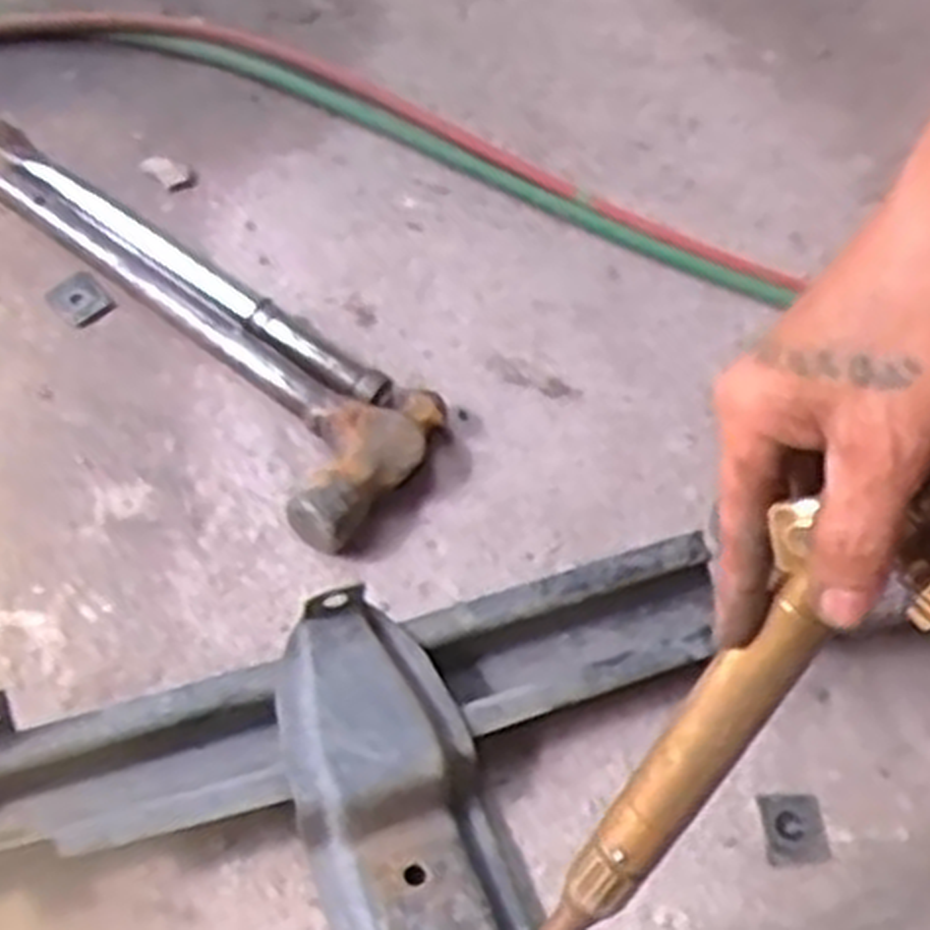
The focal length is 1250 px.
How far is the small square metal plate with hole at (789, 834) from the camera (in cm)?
66.7
